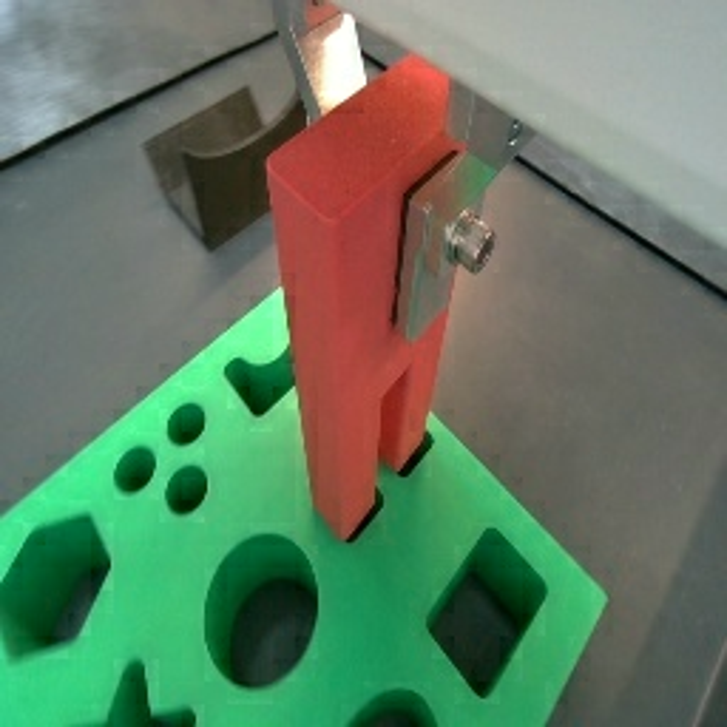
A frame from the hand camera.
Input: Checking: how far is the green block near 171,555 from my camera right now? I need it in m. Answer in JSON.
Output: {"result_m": 0.220}
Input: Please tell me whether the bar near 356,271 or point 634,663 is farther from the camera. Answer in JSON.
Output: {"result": "point 634,663"}
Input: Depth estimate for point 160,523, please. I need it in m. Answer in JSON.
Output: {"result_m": 0.227}
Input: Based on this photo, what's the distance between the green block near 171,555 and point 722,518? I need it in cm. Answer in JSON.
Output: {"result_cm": 32.7}
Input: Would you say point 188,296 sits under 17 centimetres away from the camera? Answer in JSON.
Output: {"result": false}
